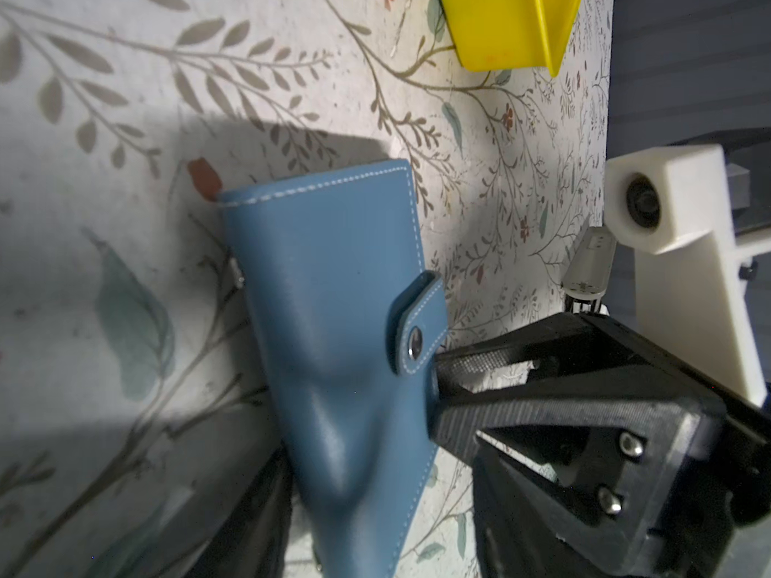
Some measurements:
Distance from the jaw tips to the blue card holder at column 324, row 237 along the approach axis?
1.4 centimeters.
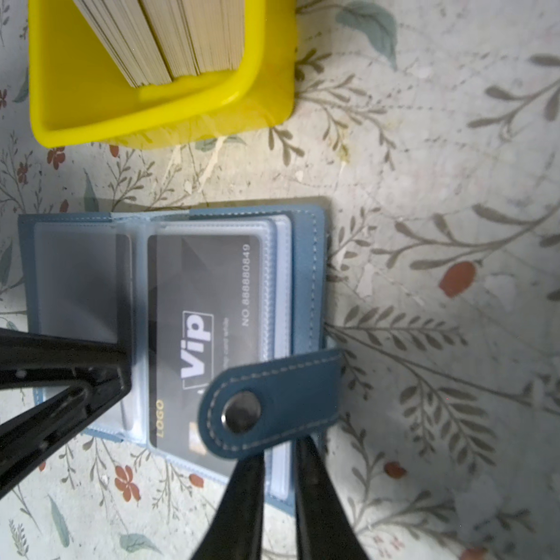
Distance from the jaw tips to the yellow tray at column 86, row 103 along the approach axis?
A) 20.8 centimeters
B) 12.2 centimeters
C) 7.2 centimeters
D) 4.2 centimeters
C
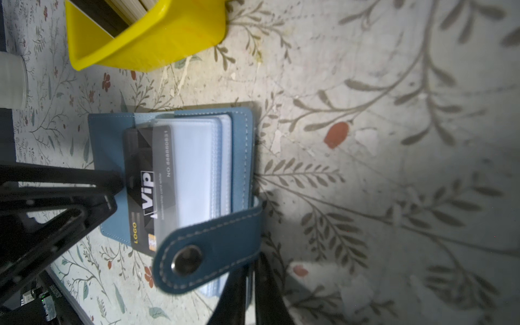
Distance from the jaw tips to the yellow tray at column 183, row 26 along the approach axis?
2.9 centimeters.
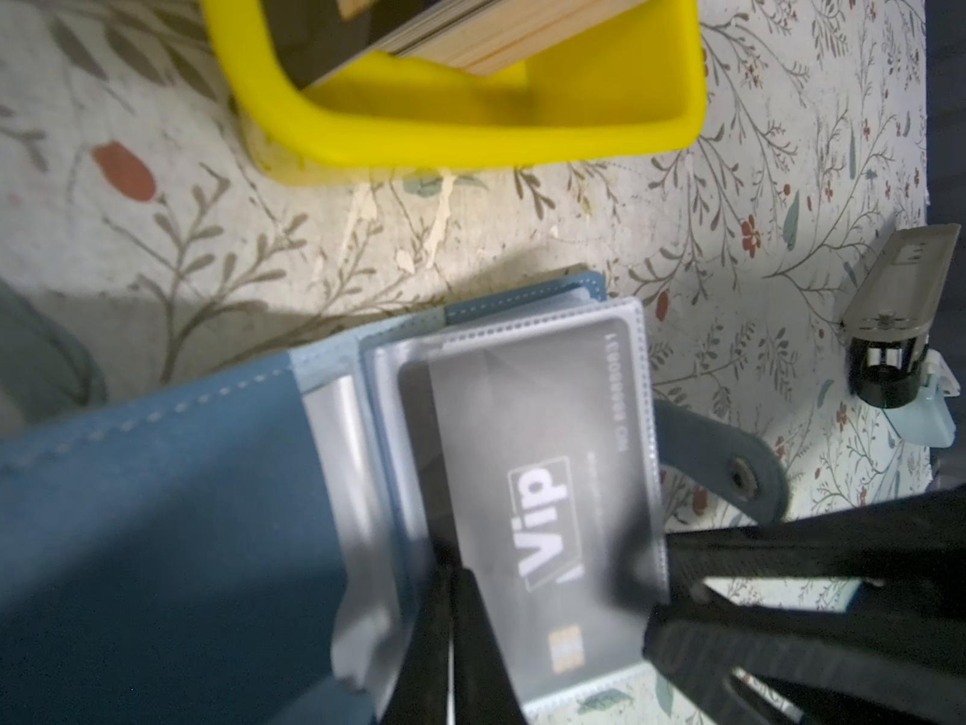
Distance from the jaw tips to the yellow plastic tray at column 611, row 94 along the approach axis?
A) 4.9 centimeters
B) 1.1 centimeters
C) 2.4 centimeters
A
